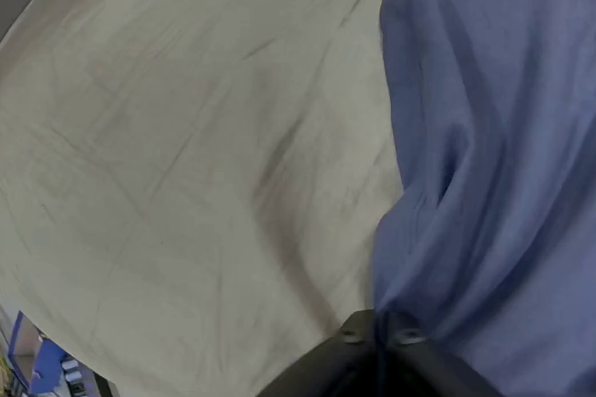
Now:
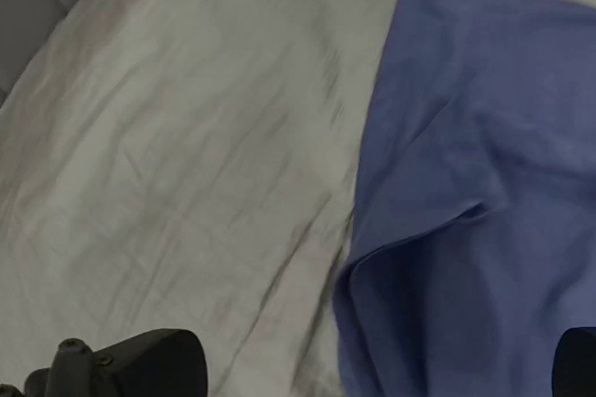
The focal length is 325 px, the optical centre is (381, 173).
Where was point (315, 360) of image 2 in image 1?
[361, 12]
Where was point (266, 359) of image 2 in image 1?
[319, 15]
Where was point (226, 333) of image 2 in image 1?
[284, 7]
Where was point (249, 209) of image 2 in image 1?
out of view
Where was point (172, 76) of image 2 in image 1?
out of view
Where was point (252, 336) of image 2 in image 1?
[308, 5]
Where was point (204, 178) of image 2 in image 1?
out of view
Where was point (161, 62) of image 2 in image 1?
out of view
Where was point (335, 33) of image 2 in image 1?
out of view
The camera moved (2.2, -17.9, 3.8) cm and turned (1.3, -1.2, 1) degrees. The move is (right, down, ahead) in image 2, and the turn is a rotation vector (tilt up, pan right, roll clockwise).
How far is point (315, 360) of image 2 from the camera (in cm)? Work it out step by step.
Match in image 1: (361, 12)
Lens distortion: too large to triangulate
Depth by eye ≈ 13.8 cm
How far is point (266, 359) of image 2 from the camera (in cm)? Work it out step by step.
Match in image 1: (319, 15)
Lens distortion: too large to triangulate
Depth by eye ≈ 13.7 cm
